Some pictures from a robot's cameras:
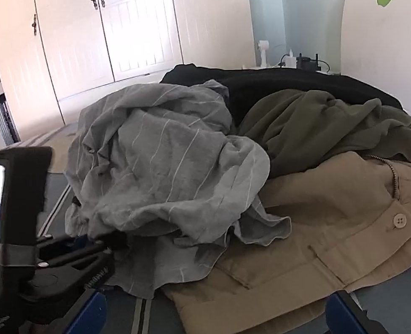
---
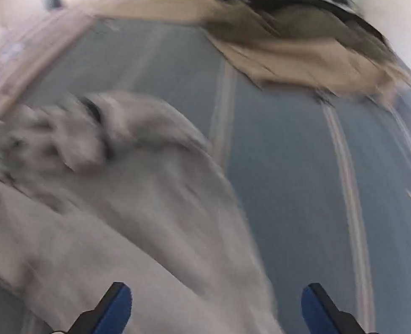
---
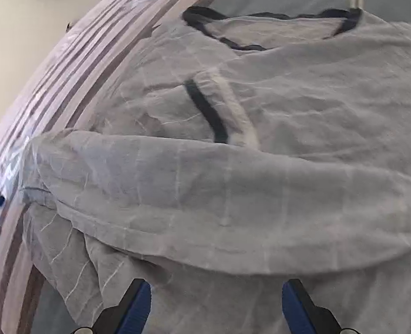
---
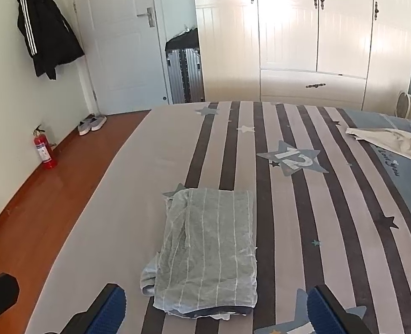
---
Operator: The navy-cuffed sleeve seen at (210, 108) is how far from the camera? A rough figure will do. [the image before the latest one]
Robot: 191 millimeters.
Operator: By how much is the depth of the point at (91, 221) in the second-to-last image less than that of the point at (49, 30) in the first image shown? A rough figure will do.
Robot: 992 millimeters.
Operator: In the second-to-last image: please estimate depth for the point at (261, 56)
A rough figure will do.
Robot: 212 millimeters.
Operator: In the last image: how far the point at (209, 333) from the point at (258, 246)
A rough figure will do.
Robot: 218 millimeters.
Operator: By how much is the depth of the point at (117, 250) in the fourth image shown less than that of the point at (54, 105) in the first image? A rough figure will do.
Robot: 830 millimeters.
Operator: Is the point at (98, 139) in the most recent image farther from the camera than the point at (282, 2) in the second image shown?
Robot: Yes.
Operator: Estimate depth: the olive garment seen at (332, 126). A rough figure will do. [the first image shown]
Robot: 251 millimeters.
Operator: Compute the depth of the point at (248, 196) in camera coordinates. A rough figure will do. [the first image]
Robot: 219 millimeters.
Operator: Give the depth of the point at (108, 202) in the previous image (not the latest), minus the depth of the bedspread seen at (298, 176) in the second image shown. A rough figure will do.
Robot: -116 millimeters.
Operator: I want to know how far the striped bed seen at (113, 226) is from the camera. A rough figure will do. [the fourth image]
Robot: 632 millimeters.
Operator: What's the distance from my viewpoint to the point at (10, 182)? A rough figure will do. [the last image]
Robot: 1475 millimeters.
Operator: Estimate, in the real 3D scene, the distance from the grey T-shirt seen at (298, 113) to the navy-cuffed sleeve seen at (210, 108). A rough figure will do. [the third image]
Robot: 64 millimeters.
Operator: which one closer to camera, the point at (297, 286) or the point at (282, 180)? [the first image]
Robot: The point at (297, 286).
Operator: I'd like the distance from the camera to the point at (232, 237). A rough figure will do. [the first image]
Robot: 249 millimeters.
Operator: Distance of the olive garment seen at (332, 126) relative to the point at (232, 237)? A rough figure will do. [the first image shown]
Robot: 156 millimeters.
